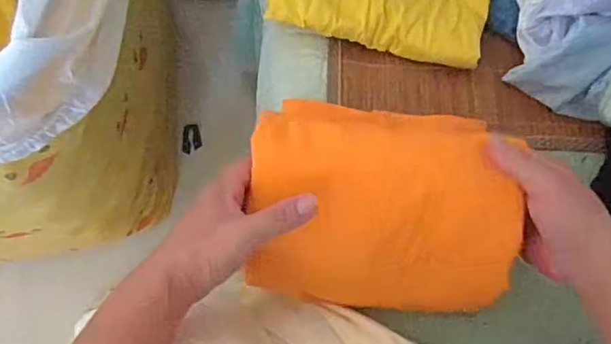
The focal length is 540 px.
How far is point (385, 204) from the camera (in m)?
0.396
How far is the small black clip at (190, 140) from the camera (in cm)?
93.8
